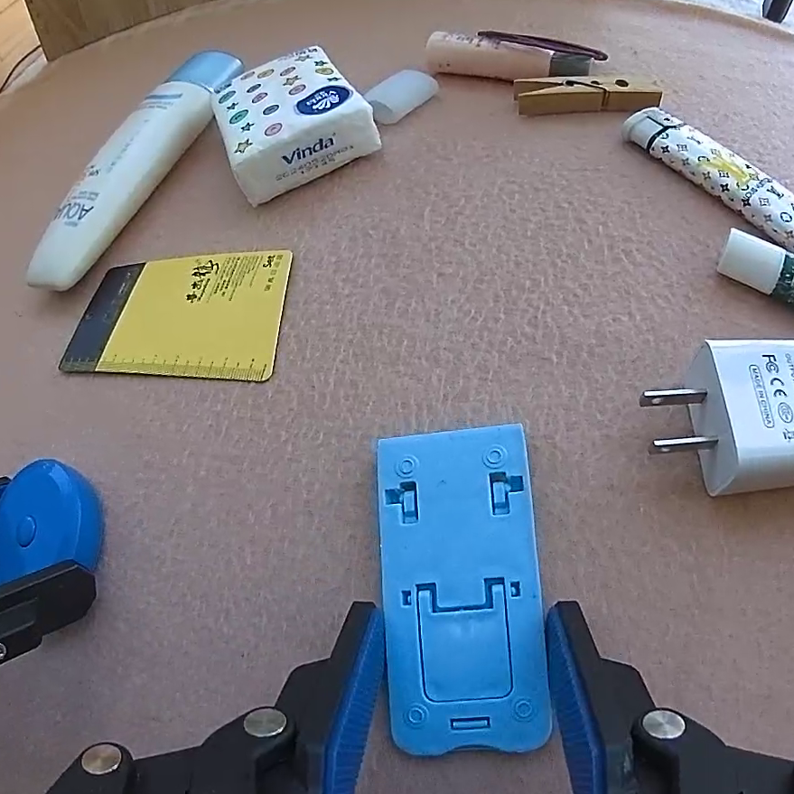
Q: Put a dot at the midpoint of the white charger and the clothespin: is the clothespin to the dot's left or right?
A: left
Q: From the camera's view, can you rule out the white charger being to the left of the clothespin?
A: yes
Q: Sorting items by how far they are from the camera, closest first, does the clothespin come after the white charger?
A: yes
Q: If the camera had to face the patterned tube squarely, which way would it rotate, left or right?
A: right
